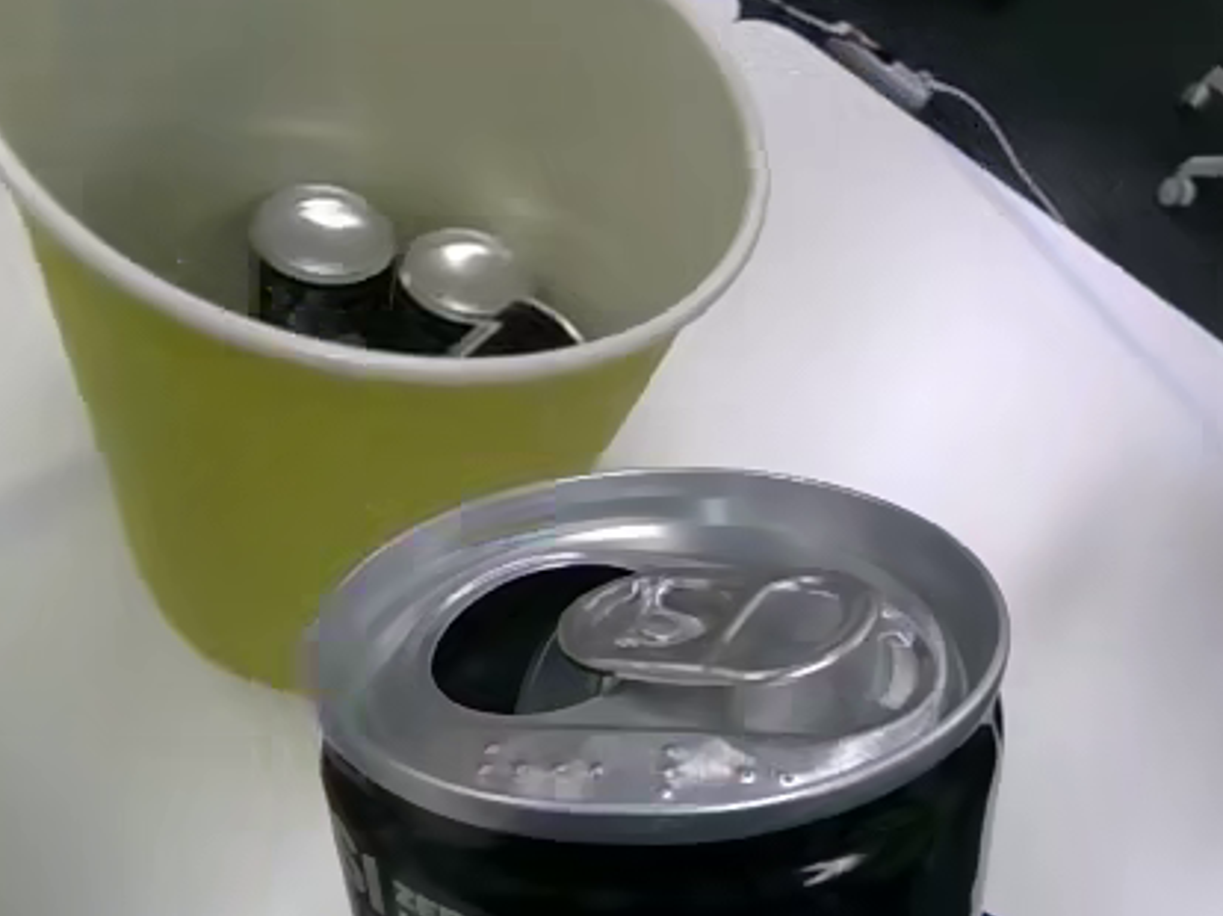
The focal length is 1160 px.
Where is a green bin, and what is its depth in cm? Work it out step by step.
Location: (196, 432)
Opposite edges: (58, 324), (738, 78)
Apparent size = √((738 − 58)² + (324 − 78)²) = 723 px
Actual size ≈ 20.2 cm
Distance = focal length × actual size / apparent size = 1160 × 20.2 / 723 = 32.4 cm
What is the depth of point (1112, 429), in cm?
67.4
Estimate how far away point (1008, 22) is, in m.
2.505
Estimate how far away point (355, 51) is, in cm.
39.2
